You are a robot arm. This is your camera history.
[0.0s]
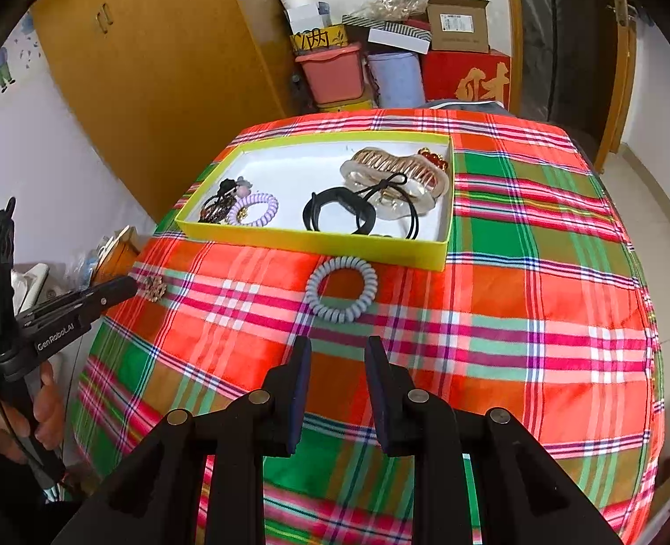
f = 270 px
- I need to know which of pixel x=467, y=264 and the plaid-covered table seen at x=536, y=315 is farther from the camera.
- pixel x=467, y=264
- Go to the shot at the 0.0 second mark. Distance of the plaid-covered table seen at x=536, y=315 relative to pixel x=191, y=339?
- 27.6cm
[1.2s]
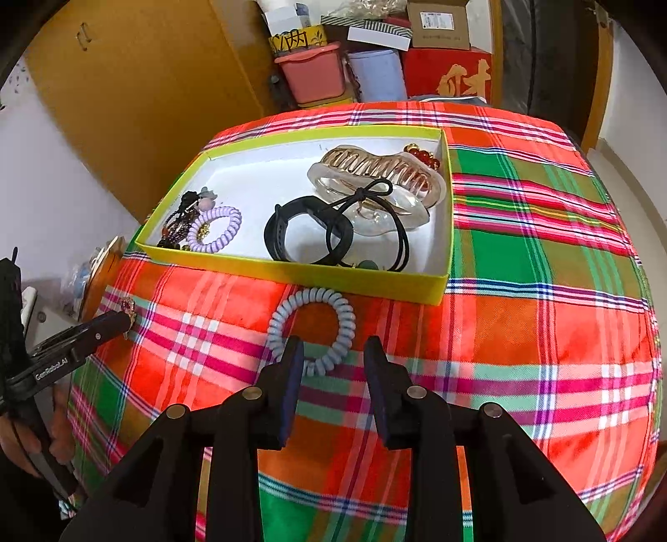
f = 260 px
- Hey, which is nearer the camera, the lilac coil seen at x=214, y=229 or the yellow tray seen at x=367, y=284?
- the yellow tray
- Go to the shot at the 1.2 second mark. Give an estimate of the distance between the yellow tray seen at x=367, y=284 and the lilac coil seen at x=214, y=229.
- 16.3cm
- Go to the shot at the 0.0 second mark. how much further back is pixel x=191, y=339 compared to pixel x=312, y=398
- 4.8cm
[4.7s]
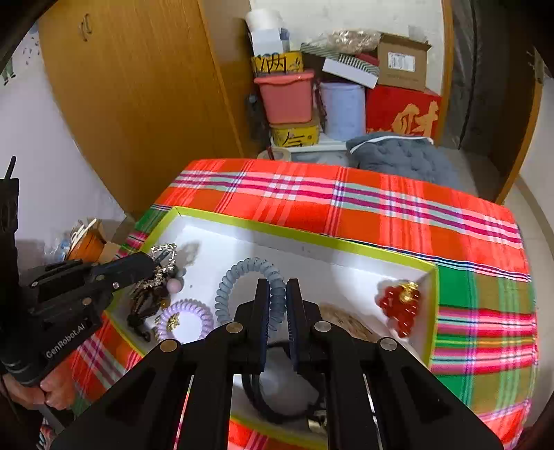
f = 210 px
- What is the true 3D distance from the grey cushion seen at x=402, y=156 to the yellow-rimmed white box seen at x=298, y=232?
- 65.1cm
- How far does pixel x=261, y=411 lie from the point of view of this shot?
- 11.0cm
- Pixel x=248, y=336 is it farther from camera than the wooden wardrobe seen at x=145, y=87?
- no
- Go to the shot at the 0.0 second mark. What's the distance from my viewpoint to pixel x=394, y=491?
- 11.6cm
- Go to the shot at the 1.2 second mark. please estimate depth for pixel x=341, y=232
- 16.7cm
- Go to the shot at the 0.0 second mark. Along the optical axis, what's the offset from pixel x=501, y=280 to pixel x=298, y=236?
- 3.9cm
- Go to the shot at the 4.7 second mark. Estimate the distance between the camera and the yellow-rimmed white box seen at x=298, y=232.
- 18.4cm
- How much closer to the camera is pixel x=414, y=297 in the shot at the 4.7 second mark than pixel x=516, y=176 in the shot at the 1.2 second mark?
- 3.2cm
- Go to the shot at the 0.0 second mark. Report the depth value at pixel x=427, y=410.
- 7.0cm
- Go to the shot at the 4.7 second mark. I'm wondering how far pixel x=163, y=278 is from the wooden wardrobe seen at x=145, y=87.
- 62.4cm
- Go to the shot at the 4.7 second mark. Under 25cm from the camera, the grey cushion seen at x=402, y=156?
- no
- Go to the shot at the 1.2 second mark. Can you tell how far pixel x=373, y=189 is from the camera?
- 13.6cm
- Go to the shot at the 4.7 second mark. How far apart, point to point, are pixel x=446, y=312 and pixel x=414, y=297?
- 4.5cm
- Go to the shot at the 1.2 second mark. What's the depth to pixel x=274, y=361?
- 14.7cm
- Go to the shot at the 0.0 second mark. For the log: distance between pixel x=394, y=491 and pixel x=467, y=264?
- 16.5cm
